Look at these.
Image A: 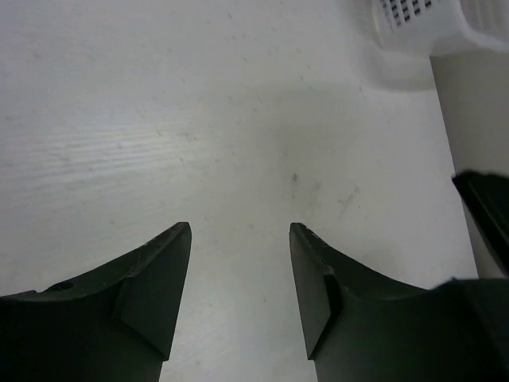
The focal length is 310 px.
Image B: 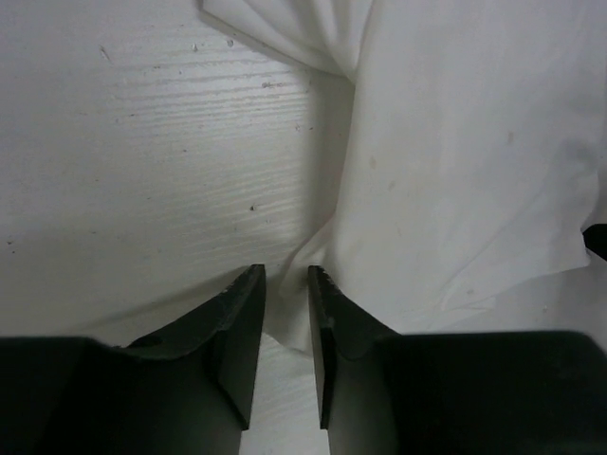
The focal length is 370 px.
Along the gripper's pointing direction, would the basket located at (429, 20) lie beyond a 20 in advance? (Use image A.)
No.
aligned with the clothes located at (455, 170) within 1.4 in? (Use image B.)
No.
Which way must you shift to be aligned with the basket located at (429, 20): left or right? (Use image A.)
It's right for the basket located at (429, 20).
